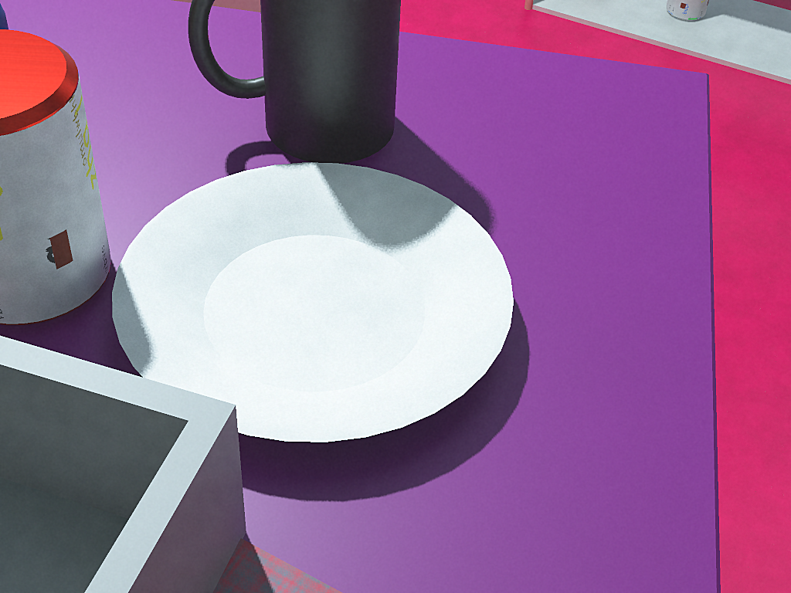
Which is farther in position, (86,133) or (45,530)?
(86,133)

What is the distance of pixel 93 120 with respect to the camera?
62.2 centimetres

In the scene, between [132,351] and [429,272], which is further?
[429,272]

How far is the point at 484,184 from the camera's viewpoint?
1.959 feet

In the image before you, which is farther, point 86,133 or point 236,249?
point 236,249

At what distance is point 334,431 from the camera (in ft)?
1.490

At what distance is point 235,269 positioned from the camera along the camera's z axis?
0.537 metres

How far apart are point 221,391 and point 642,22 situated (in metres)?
1.991

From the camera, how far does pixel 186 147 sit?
0.608 metres

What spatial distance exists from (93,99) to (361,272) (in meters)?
0.204

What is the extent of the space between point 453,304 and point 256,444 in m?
0.112

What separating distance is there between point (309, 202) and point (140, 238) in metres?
0.085

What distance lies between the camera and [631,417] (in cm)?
48.9

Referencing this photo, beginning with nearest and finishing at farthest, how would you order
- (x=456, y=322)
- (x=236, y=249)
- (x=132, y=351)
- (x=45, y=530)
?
(x=45, y=530) < (x=132, y=351) < (x=456, y=322) < (x=236, y=249)

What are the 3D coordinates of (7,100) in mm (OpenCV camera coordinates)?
(-150, -76, 446)

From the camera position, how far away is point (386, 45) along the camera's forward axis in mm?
571

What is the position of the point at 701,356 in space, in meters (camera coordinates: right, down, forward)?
(0.137, 0.027, 0.516)

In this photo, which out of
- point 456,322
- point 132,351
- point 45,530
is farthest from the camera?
point 456,322

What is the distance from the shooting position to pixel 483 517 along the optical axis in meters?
0.449

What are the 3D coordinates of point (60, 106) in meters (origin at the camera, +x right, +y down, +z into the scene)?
(-0.131, -0.074, 0.451)

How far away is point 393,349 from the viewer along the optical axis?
0.506 m

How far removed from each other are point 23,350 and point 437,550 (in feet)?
0.555

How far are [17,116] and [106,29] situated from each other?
264mm
